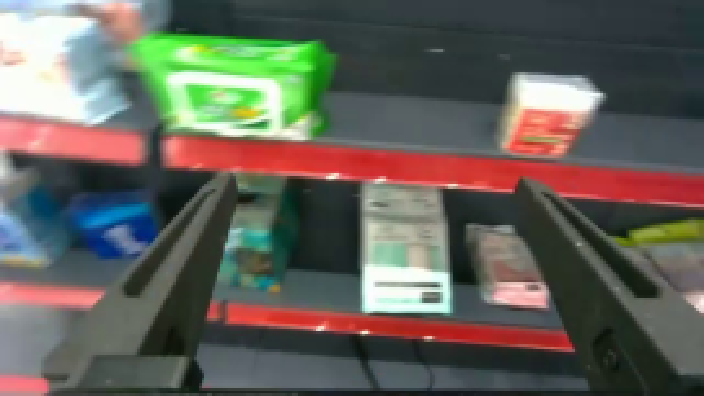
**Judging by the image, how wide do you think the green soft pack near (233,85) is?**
Around 111 mm, I'd say.

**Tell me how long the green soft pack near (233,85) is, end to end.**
That's around 196 mm.

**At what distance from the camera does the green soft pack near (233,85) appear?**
Estimated at 383 mm.

